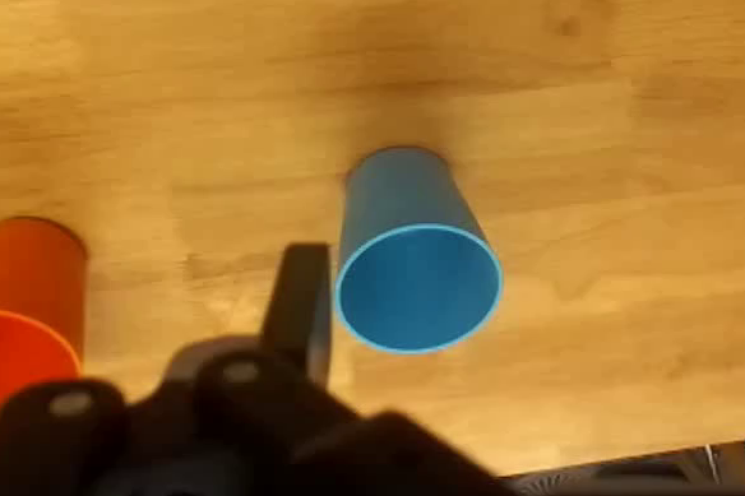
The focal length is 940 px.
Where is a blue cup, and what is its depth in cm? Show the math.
Pixel: (420, 268)
Edges: (355, 170), (449, 345)
Apparent span = √((449 − 355)² + (345 − 170)²) = 199 px
Physical span ≈ 9.8 cm
Depth = focal length × physical span ÷ apparent span = 940 × 9.8 ÷ 199 = 46.3 cm
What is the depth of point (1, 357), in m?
0.47
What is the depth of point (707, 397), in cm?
62.6
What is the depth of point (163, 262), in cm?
50.5
